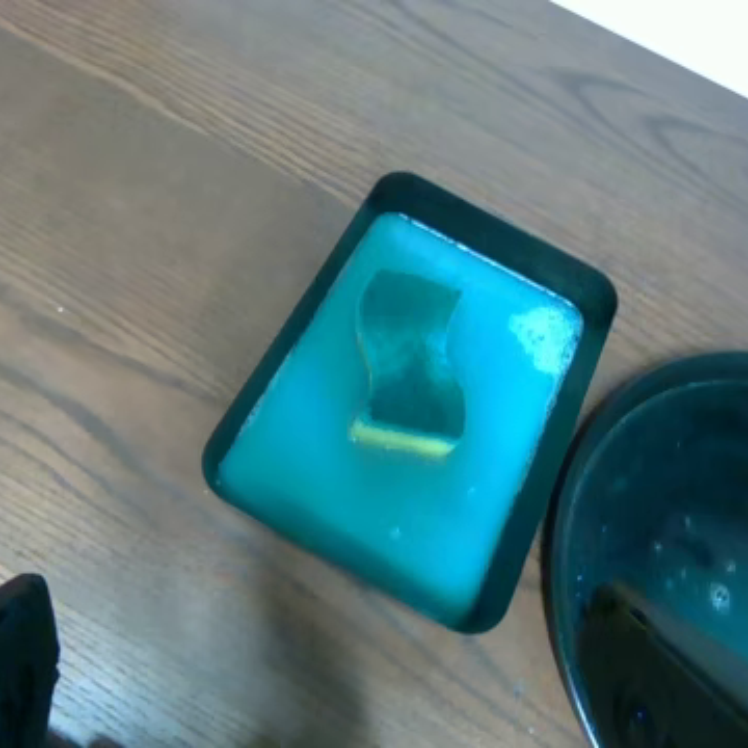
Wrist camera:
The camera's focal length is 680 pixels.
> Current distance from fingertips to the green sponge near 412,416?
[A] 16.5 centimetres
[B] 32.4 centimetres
B
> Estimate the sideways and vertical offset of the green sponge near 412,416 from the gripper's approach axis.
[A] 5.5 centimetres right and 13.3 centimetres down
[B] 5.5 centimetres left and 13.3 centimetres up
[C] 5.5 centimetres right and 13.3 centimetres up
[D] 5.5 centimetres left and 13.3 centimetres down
A
